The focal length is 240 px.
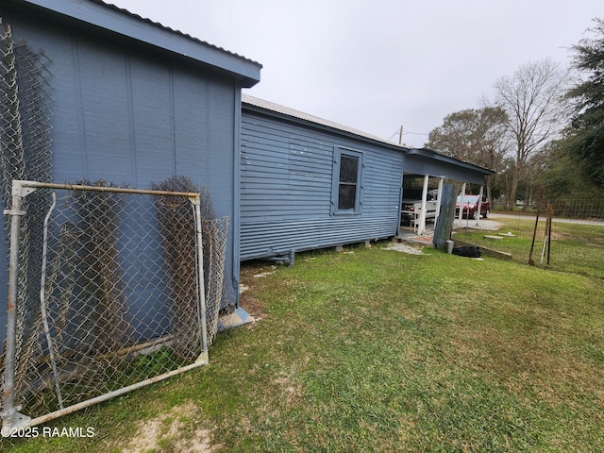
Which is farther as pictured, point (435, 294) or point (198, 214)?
point (435, 294)

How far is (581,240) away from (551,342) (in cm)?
984

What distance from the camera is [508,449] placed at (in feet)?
4.16

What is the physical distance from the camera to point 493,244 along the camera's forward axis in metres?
7.24

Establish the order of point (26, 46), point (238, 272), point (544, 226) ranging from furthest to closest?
1. point (544, 226)
2. point (238, 272)
3. point (26, 46)

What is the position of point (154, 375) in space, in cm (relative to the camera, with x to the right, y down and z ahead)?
(-106, 107, 172)

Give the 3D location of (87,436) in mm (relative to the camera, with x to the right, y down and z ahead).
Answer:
(-1150, 1125, 1280)

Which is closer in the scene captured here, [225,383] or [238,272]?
[225,383]

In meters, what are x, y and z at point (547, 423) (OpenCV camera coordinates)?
(1.48, 1.19, 1.44)

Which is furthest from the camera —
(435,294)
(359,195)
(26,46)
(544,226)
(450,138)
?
(450,138)

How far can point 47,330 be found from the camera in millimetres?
1228

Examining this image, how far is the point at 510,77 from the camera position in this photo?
67.6 feet

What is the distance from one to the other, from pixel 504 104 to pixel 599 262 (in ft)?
76.1

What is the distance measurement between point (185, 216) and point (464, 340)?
285 centimetres

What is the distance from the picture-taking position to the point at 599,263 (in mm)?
5320

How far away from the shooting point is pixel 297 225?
497 centimetres

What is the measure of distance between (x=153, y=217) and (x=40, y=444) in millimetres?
1389

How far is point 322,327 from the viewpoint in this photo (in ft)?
8.04

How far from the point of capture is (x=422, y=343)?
7.37 feet

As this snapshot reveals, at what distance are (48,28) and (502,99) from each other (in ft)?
97.9

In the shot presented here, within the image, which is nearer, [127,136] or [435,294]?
[127,136]

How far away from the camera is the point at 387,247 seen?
21.4ft

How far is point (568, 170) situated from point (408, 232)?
31.1 feet
